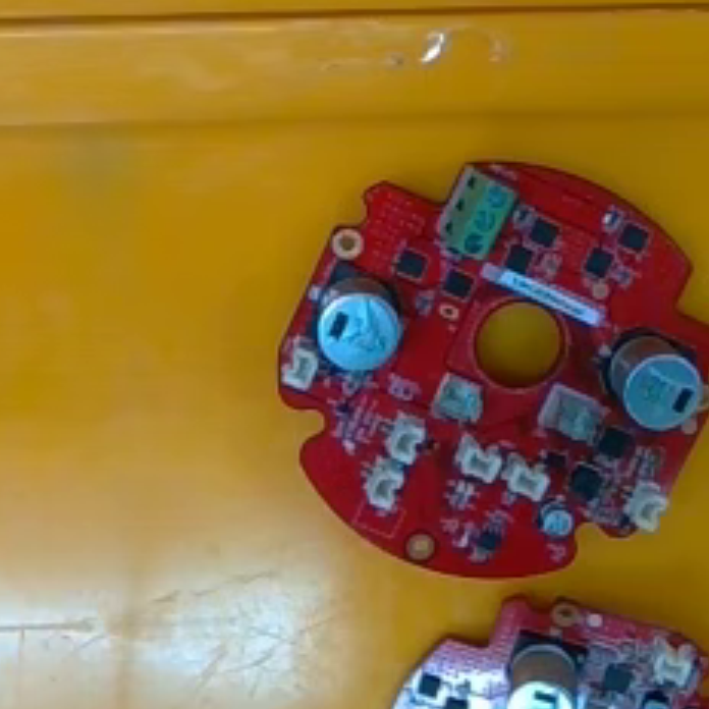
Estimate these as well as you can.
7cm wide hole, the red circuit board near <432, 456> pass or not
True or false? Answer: False
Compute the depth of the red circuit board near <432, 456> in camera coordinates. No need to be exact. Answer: Approx. 10in
